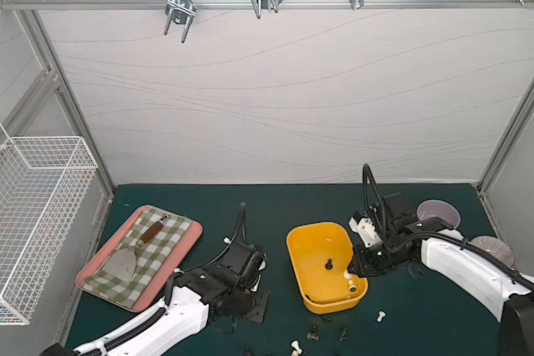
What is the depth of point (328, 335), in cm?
92.7
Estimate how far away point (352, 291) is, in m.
0.994
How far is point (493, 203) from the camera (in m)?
1.260
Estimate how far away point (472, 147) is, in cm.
117.0
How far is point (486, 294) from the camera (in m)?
0.547
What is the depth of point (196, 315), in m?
0.568
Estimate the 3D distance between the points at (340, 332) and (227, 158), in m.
0.604
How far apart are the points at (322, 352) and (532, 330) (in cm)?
49.7
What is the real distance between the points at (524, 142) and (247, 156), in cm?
78.3
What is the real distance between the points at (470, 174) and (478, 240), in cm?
29.7
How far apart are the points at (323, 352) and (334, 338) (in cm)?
4.5
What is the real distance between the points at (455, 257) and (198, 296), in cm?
38.8
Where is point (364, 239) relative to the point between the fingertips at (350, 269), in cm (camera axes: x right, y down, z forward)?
1.7, -7.4, -7.5
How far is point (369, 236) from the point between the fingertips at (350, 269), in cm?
10.7
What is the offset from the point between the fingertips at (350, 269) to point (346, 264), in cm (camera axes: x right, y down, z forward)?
1.2, 0.1, 12.7
